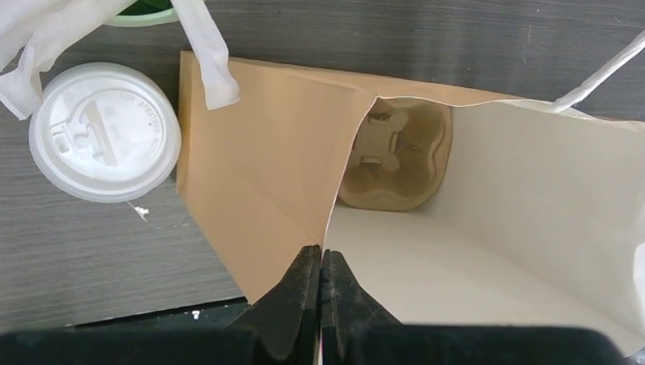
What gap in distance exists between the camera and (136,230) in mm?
379

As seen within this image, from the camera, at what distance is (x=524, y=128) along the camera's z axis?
30.3 centimetres

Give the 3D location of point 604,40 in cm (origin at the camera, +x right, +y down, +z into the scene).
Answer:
(33.8, -17.0, 53.7)

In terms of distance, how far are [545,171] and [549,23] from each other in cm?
28.6

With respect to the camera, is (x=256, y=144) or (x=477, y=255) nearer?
(x=256, y=144)

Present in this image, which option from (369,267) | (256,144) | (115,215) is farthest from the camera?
(115,215)

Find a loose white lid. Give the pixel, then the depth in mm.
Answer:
[105,132], 309 mm

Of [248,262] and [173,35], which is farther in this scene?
[173,35]

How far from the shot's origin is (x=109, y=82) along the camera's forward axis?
0.980 ft

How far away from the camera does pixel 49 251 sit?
35.6 centimetres

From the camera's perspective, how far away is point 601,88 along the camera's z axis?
562 mm

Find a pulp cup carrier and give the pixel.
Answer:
(395, 152)

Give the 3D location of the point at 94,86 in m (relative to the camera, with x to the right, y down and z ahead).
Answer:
(-0.149, -0.063, 0.296)

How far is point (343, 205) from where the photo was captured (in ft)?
1.28

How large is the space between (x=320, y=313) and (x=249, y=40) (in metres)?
0.32

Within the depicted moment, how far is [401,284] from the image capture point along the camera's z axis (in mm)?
258

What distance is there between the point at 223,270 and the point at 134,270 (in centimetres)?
7.9

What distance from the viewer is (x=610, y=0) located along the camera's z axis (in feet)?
1.71

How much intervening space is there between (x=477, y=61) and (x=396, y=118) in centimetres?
15.4
